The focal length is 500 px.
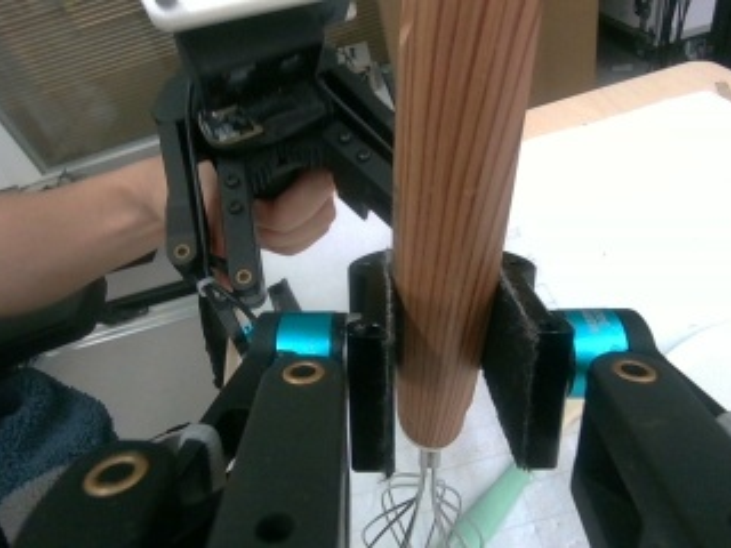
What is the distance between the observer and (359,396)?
0.08 meters

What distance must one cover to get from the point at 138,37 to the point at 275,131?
8.353 feet

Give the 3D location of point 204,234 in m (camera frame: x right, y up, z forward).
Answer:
(-0.056, 0.014, 0.176)

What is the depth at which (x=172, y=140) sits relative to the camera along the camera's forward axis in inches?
7.12

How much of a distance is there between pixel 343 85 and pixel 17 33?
270.7cm

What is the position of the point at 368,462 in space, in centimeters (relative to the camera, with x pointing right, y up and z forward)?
(0.1, -3.2, 8.4)

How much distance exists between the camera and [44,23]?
2.21 m

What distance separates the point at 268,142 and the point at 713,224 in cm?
34.5

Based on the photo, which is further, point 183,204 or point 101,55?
point 101,55

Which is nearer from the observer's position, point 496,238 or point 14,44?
point 496,238

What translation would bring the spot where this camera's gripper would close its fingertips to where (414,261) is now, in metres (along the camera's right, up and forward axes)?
(-0.005, 0.008, -0.029)

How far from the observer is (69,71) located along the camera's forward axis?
234.1 centimetres

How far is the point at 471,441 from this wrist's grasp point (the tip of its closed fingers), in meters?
0.21

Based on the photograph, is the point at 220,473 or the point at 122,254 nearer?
the point at 220,473

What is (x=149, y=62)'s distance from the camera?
2380 mm

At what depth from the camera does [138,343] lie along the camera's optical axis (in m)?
1.47

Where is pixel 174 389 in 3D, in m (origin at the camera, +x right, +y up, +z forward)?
(-0.491, -0.298, 1.302)

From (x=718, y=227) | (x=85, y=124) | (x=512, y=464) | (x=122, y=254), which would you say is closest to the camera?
(x=512, y=464)

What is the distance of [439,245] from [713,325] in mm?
305

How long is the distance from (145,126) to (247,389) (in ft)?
9.26

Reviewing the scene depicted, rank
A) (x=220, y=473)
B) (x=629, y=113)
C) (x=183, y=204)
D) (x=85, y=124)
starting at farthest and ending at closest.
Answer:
(x=85, y=124)
(x=629, y=113)
(x=183, y=204)
(x=220, y=473)

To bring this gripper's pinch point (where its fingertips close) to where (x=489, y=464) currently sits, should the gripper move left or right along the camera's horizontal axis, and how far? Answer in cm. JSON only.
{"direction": "right", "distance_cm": 5.6}

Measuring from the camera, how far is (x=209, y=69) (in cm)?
16.3

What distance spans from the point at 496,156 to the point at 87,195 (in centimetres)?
30.7

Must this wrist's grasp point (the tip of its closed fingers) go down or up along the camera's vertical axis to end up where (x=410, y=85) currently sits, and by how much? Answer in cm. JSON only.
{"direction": "up", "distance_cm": 3.3}

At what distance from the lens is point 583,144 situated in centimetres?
48.3

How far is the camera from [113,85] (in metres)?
2.40
